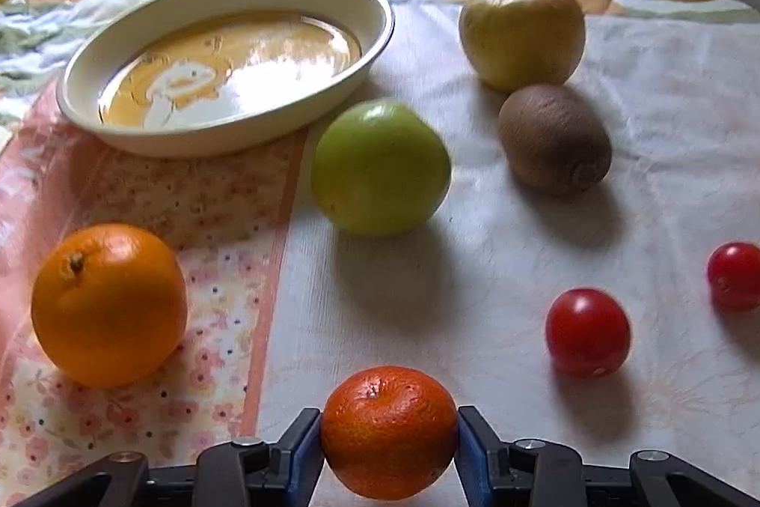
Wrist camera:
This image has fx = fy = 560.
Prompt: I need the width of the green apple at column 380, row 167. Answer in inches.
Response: Around 2.2 inches.

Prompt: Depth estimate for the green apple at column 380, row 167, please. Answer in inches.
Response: Around 8.2 inches.

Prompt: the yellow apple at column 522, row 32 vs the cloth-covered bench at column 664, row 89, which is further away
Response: The cloth-covered bench.

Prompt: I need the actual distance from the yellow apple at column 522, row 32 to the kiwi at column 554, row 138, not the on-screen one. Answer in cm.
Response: Around 7.7 centimeters.

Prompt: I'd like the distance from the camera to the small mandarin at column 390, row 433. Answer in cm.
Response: Around 13.0 centimeters.

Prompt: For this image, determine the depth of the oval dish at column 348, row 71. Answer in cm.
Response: Around 25.4 centimeters.

